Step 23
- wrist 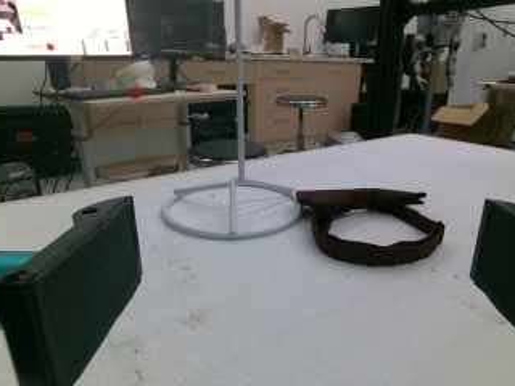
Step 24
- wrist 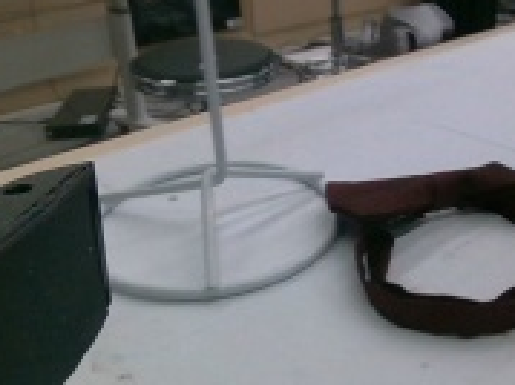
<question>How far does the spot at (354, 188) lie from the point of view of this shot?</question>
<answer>About 0.32 m.</answer>
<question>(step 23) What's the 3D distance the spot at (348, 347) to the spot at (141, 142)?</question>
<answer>About 1.92 m.</answer>
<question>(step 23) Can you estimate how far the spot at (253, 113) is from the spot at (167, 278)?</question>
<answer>About 2.85 m.</answer>
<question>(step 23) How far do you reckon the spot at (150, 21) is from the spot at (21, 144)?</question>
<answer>About 1.32 m.</answer>
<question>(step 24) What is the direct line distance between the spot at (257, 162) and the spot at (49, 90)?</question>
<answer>About 2.40 m.</answer>
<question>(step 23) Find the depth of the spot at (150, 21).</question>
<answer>About 1.77 m.</answer>
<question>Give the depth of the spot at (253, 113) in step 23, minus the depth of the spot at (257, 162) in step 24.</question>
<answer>2.59 m.</answer>
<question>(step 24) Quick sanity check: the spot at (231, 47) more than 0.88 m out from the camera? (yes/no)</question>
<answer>Yes.</answer>
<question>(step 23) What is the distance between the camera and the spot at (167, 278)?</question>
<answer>About 0.23 m.</answer>
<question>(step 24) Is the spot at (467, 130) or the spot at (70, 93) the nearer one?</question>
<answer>The spot at (467, 130).</answer>
